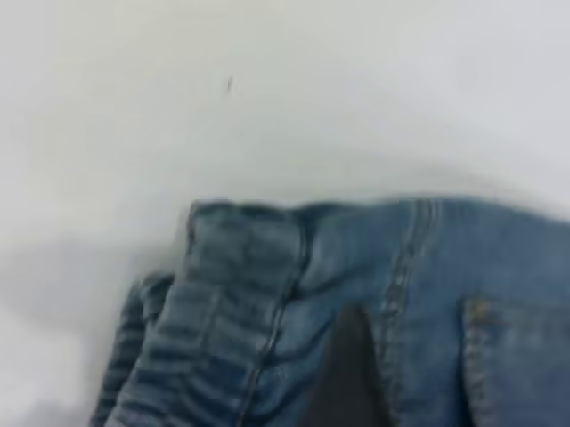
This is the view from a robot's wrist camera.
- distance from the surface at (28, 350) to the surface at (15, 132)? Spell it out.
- Three inches
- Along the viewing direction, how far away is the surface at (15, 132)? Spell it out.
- Eight inches
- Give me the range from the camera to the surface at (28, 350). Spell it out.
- Seven inches
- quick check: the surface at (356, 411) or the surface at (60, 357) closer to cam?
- The surface at (356, 411)
